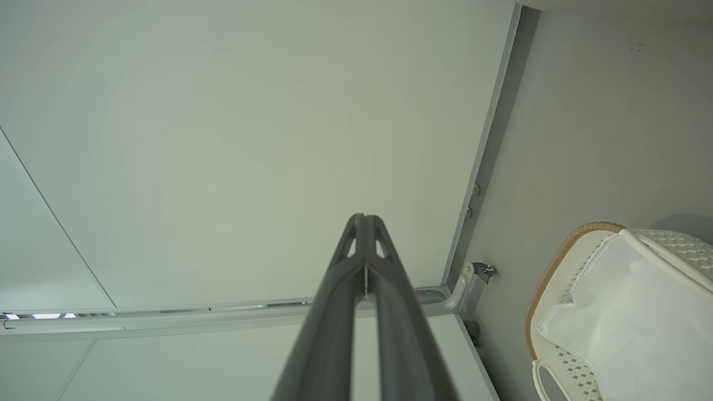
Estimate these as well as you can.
Does the spot at column 273, row 41 or the spot at column 182, row 295 sit farther from the camera? Answer in a sentence. Given the spot at column 273, row 41 and the spot at column 182, row 295, the farther one from the lens is the spot at column 182, row 295.
Depth to the spot at column 385, row 121, please. Report lengths in cm. Answer in a sentence. From the lens, the spot at column 385, row 121 is about 68.2cm away.
Tell me how far into the scene the spot at column 102, row 280 sits, measured from the camera. Report lengths in cm. Answer in a sentence. The camera sees the spot at column 102, row 280 at a depth of 84.0cm.
From the camera, how far is the spot at column 273, row 104, in cm? Answer in a sentence. The distance from the camera to the spot at column 273, row 104 is 63.8cm.
What depth does the camera see the spot at column 140, row 258 at, in cm? Answer in a sentence. The spot at column 140, row 258 sits 80.8cm from the camera.
what is distance of the spot at column 323, row 151 to the camera
Report lengths in cm. Answer in a sentence. From the lens, the spot at column 323, row 151 is about 71.0cm away.
How far are the spot at column 102, row 280 and the spot at column 273, row 41 from each other, in cm? Answer in a sentence. The spot at column 273, row 41 lies at a distance from the spot at column 102, row 280 of about 90.5cm.
